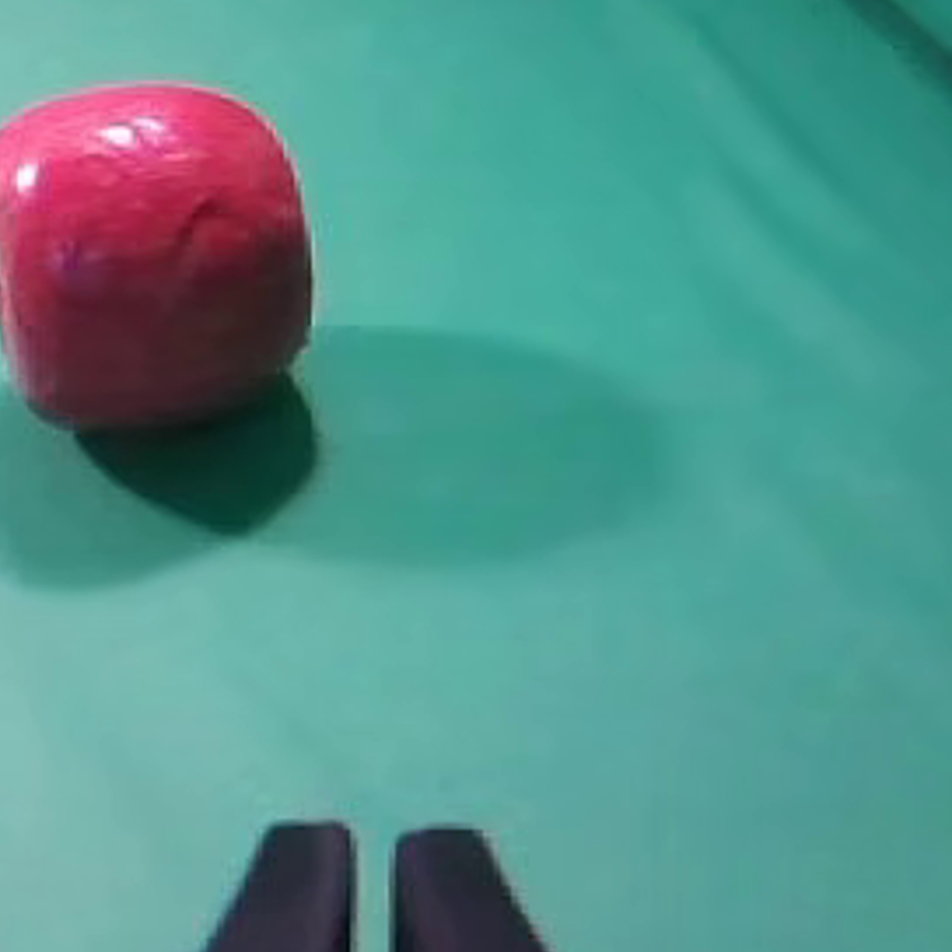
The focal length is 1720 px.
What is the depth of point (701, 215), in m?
0.47
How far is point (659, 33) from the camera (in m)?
0.56
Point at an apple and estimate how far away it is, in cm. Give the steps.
Pixel: (141, 250)
Edges: (131, 85), (131, 428)
Apparent size = 428 - 85 = 343 px
Real size ≈ 7.5 cm
Depth = focal length · real size / apparent size = 1720 · 7.5 / 343 = 37.6 cm
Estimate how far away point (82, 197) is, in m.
0.35
